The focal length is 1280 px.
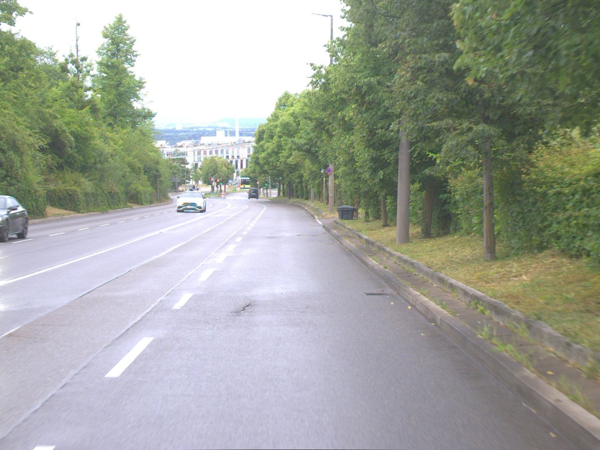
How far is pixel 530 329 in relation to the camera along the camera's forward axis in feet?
40.7

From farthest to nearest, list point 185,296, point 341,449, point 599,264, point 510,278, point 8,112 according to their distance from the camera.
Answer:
point 8,112 → point 185,296 → point 510,278 → point 599,264 → point 341,449

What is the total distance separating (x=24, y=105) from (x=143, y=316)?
158 feet

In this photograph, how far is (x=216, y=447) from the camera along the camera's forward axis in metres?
7.81

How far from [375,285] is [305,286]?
1.39 metres

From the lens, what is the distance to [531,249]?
20642mm

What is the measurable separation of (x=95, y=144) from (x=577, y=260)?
63.8 m

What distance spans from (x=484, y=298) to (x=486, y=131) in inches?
170

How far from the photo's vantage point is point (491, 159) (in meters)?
21.8

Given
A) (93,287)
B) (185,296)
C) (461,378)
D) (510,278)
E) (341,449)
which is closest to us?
(341,449)

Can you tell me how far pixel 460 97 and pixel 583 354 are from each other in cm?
997

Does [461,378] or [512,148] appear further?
[512,148]

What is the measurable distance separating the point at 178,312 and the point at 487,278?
4.47 m

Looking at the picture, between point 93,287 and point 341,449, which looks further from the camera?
point 93,287

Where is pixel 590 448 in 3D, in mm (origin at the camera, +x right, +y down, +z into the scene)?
(1739, 1332, 7730)

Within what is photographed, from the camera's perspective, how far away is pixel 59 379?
34.9ft

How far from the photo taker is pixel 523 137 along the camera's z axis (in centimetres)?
2168

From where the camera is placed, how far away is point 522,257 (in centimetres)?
2049

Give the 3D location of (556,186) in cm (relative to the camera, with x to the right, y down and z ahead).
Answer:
(365, -54, 1834)

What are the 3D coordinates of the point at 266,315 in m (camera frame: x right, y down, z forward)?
(-0.43, 1.14, 16.28)

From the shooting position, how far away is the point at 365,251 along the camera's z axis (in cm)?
3317

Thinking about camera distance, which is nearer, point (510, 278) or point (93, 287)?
point (510, 278)

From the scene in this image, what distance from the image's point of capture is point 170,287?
2087 cm
